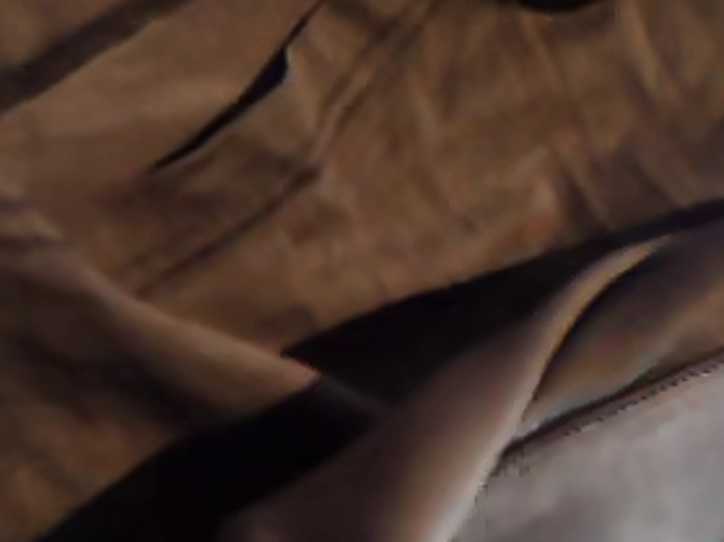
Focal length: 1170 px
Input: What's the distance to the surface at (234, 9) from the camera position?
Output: About 17.8 centimeters
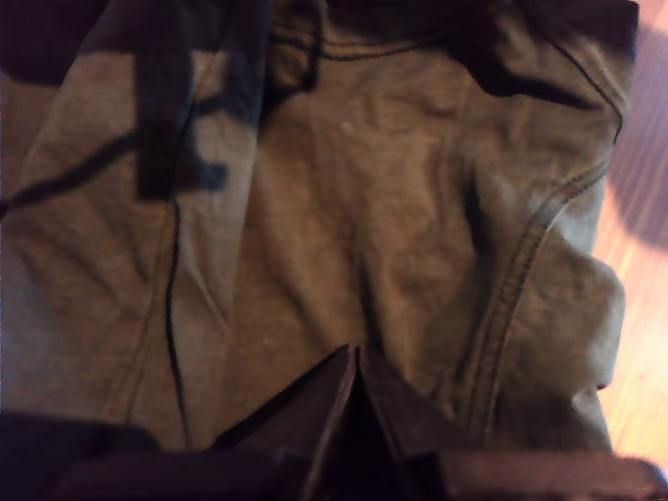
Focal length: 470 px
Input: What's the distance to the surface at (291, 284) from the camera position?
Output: About 14.0 centimeters
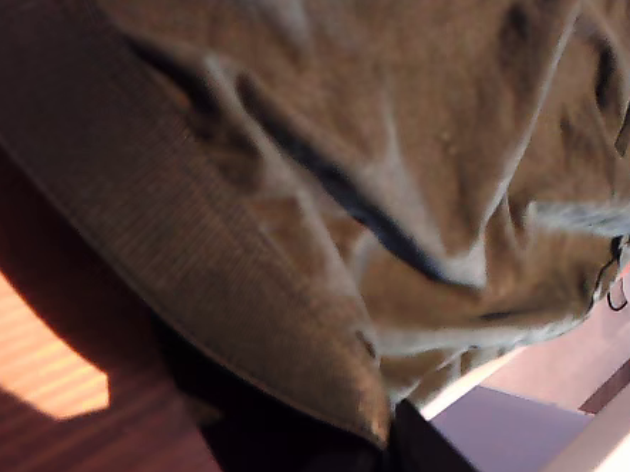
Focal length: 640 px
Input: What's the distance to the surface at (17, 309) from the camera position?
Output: About 11.8 centimeters
